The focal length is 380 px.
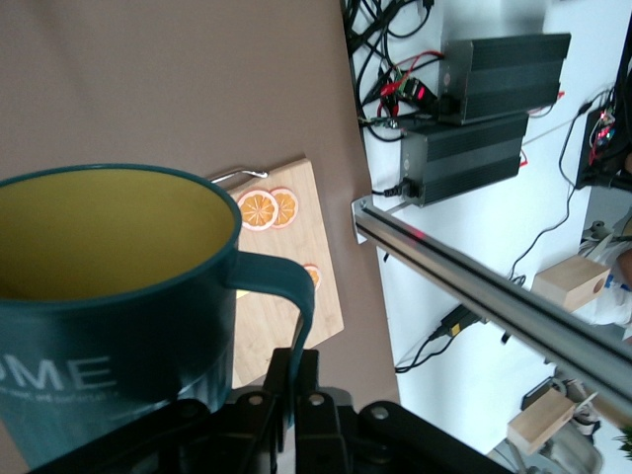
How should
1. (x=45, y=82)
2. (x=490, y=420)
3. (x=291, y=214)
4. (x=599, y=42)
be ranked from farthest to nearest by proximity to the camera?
1. (x=490, y=420)
2. (x=599, y=42)
3. (x=291, y=214)
4. (x=45, y=82)

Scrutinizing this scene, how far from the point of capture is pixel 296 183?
53.0cm

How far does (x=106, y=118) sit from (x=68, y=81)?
45mm

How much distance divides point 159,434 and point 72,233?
0.282ft

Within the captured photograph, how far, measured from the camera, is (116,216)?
146 mm

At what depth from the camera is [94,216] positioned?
14.3 centimetres

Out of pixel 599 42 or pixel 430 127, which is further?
pixel 599 42

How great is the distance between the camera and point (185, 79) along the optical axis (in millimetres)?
426

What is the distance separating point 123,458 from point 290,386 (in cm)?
5.9

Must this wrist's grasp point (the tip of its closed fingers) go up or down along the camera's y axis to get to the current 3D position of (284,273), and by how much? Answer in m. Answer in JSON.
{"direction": "up", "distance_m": 0.053}

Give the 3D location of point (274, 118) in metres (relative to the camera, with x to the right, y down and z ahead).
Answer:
(-0.058, -0.158, 0.495)

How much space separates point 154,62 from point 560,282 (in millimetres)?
1057

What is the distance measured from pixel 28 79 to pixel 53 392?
39.1cm

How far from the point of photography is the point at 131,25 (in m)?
0.383

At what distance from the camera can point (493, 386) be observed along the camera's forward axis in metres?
1.191

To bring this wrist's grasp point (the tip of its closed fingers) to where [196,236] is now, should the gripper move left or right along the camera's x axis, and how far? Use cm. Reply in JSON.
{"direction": "left", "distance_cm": 3.6}

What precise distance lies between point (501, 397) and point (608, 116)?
35.31 inches

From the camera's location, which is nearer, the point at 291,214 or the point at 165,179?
the point at 165,179

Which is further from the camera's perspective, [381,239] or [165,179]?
[381,239]

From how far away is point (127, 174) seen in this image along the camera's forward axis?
0.461 feet

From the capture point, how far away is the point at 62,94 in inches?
14.83

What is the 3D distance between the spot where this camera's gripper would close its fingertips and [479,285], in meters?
0.324

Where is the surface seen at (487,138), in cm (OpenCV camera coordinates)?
(28.2, -17.2, 63.9)

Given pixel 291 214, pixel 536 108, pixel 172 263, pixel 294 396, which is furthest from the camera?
pixel 536 108

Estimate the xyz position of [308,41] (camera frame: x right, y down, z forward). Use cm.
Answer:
(-1.3, -25.0, 47.8)

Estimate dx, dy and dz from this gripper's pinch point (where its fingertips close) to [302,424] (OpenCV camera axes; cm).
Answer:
(0.6, -1.3, -6.1)

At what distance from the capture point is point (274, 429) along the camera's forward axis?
11.9 centimetres
